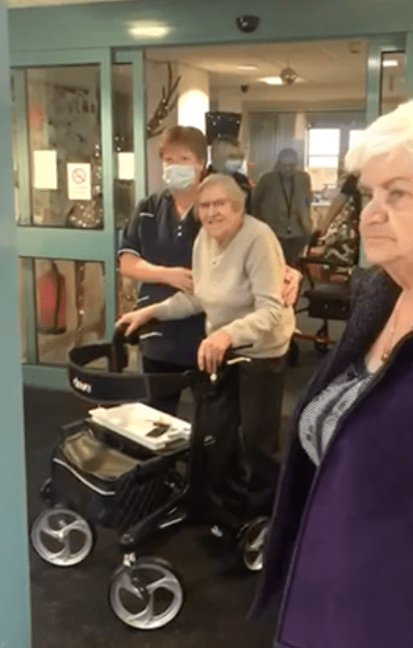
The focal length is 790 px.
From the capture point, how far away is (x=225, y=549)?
113 inches

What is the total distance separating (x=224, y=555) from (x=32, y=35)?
3.07 m

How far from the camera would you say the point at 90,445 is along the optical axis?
2.59 meters

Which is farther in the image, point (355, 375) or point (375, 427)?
point (355, 375)

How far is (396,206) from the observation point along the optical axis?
1.16 metres

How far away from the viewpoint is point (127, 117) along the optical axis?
4.43 metres

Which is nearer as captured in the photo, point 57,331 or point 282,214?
point 57,331

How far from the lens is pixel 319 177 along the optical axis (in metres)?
11.2

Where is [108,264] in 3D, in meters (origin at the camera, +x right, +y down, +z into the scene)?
(-0.56, -0.34, 4.49)

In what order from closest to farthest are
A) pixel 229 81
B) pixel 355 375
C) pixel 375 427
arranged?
pixel 375 427
pixel 355 375
pixel 229 81

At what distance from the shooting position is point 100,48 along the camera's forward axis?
428 centimetres

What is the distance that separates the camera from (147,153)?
4544 mm

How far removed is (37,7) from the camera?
4.34 m

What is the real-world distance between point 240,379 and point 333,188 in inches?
343

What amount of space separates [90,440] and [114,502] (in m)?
0.31

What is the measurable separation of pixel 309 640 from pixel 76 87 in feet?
12.7

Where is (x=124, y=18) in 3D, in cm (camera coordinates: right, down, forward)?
(-43, -163, 422)

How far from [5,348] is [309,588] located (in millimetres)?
683

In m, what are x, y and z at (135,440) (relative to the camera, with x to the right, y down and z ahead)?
(-0.23, 0.37, 2.51)

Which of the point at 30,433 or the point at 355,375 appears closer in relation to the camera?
the point at 355,375

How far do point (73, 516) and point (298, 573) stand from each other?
1658mm

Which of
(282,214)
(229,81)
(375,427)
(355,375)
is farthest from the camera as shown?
(229,81)

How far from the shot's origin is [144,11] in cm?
418
